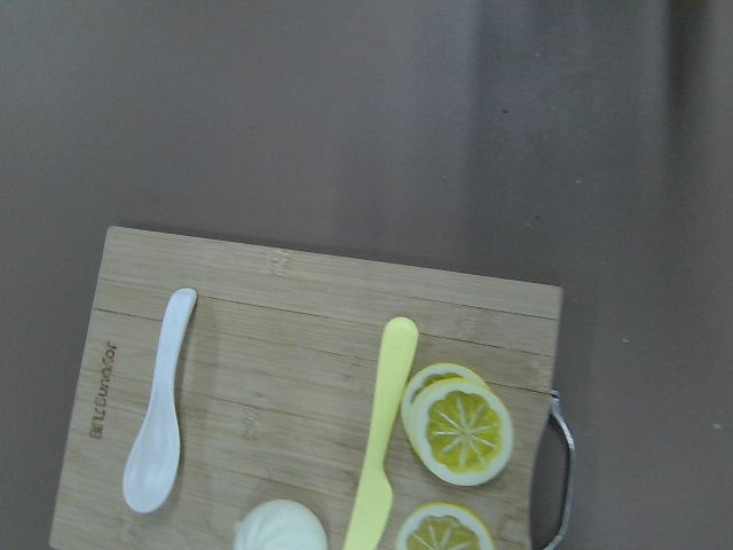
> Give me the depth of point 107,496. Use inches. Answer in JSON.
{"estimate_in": 14.9}
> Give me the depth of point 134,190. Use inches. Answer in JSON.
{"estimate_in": 16.5}
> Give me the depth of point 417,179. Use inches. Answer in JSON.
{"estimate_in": 14.5}
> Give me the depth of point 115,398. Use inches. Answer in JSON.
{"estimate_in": 15.2}
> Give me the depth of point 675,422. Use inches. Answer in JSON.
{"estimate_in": 12.4}
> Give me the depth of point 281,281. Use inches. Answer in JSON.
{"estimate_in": 14.4}
